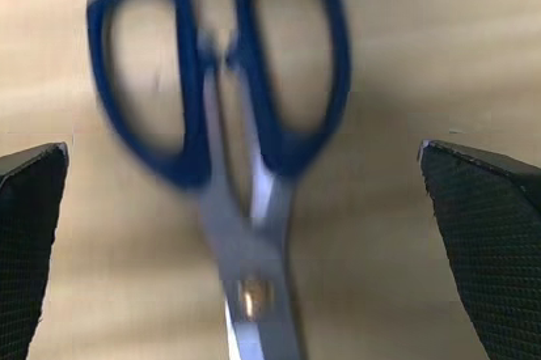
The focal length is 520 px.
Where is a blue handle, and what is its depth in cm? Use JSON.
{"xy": [290, 151], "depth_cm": 16.2}
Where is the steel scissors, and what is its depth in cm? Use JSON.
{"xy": [248, 246], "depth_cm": 15.5}
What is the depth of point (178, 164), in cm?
16.2
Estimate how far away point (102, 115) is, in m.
0.181
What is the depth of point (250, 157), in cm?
16.6
